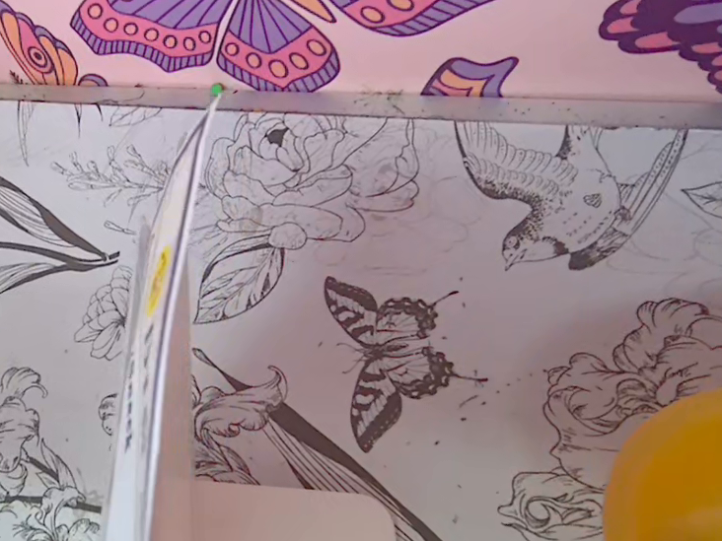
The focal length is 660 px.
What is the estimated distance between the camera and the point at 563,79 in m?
0.471

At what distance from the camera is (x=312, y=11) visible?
0.458 m

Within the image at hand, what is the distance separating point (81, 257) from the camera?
1.411 feet

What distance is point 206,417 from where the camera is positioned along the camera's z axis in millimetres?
363

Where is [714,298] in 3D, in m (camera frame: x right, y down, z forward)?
(0.151, 0.013, 0.382)

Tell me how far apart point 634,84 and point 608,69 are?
0.056ft

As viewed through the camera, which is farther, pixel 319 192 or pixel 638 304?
pixel 319 192

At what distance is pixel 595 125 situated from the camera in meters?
0.445

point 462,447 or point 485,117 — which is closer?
point 462,447

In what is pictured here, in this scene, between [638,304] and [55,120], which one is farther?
[55,120]

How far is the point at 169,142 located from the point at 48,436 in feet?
0.724

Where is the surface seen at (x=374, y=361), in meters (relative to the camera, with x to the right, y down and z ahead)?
(0.003, 0.045, 0.375)

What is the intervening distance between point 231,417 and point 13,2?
0.379m

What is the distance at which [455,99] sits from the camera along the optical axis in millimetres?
491

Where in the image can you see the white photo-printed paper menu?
(152, 355)

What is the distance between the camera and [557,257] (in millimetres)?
399

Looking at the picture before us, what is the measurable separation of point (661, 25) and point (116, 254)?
1.085 feet

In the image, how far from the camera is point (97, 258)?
0.428 metres
